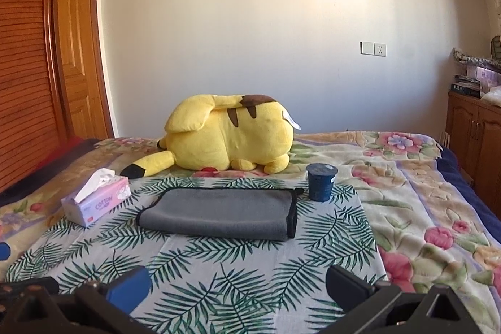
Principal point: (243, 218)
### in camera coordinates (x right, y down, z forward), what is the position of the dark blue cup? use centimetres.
(16.2, -6.2, 51.3)

